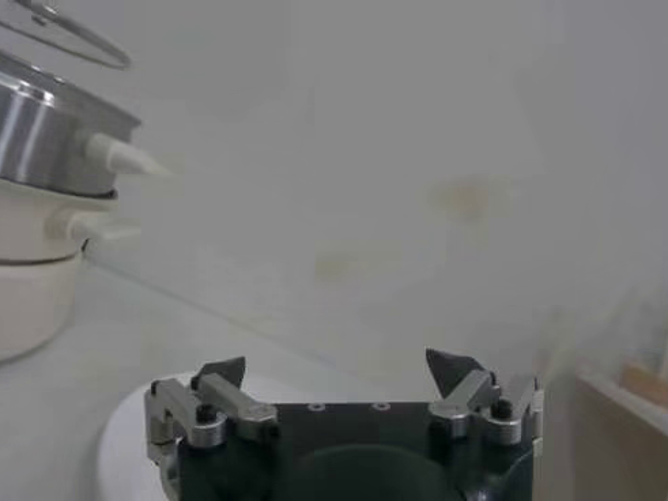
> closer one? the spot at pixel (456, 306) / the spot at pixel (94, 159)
The spot at pixel (94, 159)
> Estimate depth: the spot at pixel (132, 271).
0.671 m
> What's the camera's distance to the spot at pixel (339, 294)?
0.701 m
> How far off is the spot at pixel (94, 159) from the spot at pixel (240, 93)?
0.381 m
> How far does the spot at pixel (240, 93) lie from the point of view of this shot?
0.671 m
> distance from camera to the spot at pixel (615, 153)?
0.690 m
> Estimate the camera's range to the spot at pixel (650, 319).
0.710 m
